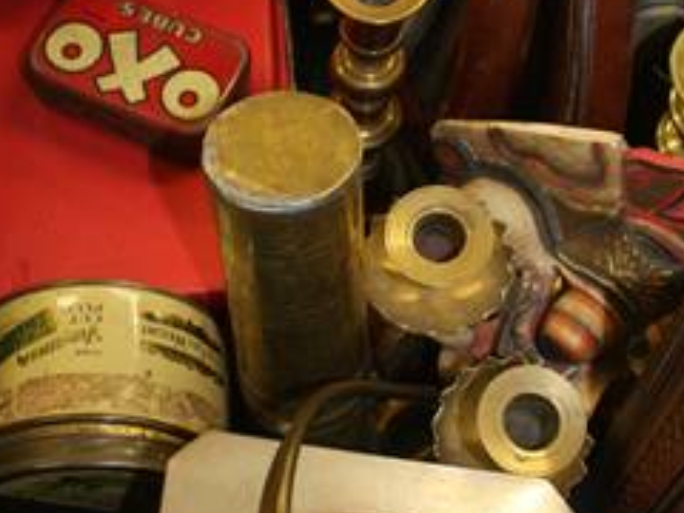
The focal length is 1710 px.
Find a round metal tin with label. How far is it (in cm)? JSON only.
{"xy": [81, 414], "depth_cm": 61.6}
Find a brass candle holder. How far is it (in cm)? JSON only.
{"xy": [374, 27], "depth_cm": 64.5}
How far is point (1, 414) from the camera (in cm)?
62.2
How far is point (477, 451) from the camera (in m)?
0.599
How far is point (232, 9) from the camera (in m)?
0.737
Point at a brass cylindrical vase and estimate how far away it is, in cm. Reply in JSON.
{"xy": [289, 246], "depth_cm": 57.1}
